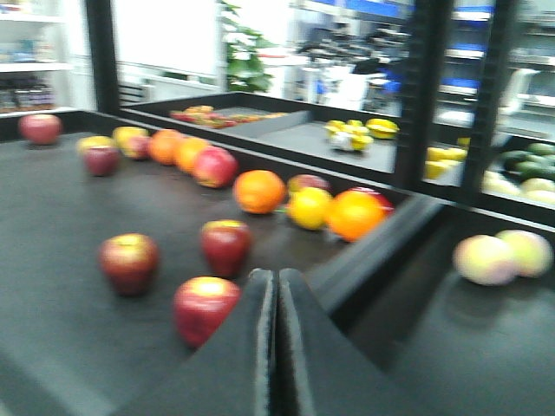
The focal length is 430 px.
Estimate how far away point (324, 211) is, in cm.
79.2
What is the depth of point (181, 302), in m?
0.476
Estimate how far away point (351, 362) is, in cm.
7.4
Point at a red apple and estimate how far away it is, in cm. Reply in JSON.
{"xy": [226, 238], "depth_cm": 61.7}
